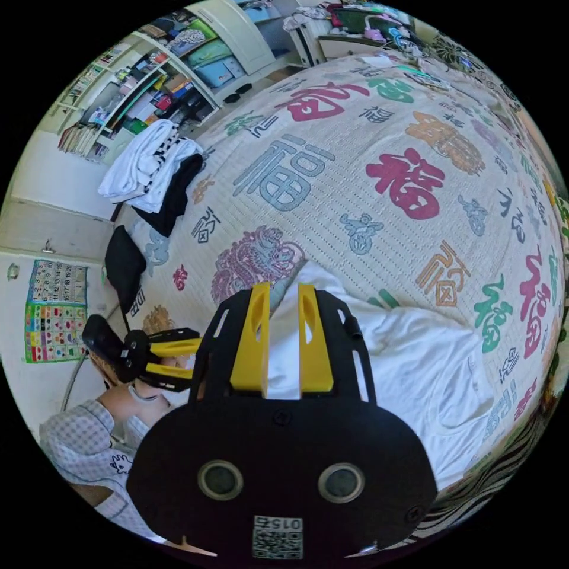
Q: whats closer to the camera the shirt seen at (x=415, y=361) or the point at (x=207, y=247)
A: shirt seen at (x=415, y=361)
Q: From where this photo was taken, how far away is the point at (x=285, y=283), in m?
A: 0.239
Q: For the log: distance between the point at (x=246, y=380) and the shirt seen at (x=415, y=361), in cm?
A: 20.6
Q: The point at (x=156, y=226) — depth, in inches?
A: 13.1
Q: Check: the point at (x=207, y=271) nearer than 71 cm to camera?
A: Yes
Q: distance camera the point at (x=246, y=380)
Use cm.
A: 6.0
